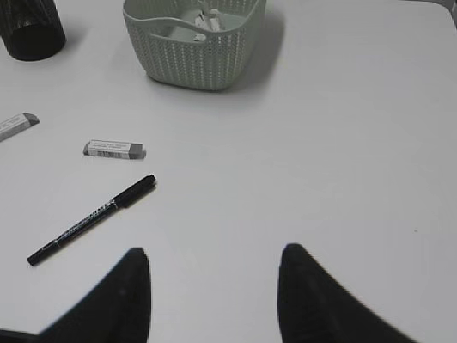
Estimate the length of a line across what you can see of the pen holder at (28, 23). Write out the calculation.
Real size ≈ 7.3 cm
Edges: (1, 34), (57, 15)
Size in the image = √((57 - 1)² + (34 - 15)²) = 59 px
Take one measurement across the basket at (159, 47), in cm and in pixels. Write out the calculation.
Real size ≈ 14.1 cm
Edges: (133, 45), (254, 45)
Size in the image = 254 - 133 = 121 px
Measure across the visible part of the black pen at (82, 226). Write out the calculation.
Real size ≈ 13.5 cm
Edges: (28, 262), (155, 179)
Size in the image = √((155 - 28)² + (262 - 179)²) = 152 px
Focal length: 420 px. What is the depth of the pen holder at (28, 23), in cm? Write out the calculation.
Distance from the camera = focal length × real size / size in the image = 420 × 7.3 / 59 = 52.0 cm
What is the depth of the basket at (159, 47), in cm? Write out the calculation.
Distance from the camera = focal length × real size / size in the image = 420 × 14.1 / 121 = 48.9 cm
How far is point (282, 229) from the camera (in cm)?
39.0
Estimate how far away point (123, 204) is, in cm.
40.7
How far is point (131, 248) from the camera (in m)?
0.381
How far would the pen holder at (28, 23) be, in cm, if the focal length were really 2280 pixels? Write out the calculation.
Distance from the camera = focal length × real size / size in the image = 2280 × 7.3 / 59 = 282.1 cm
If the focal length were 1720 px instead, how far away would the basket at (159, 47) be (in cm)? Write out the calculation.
Distance from the camera = focal length × real size / size in the image = 1720 × 14.1 / 121 = 200.4 cm
